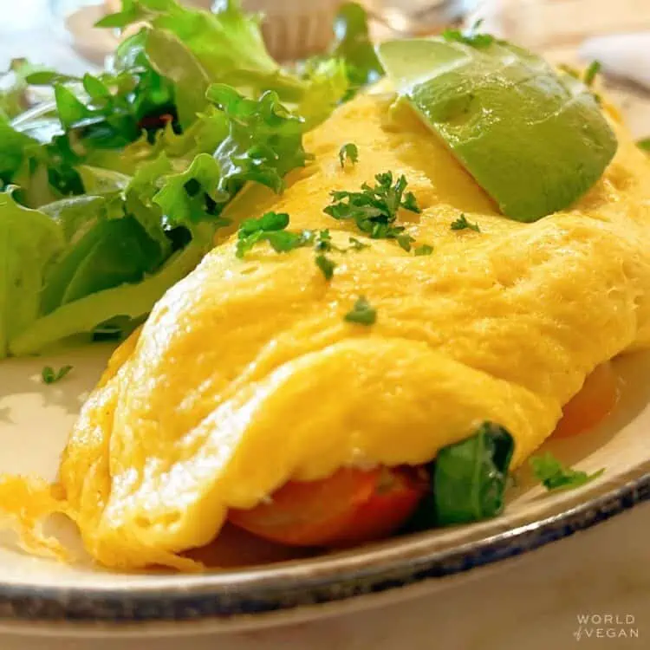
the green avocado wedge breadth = 4 centimetres.
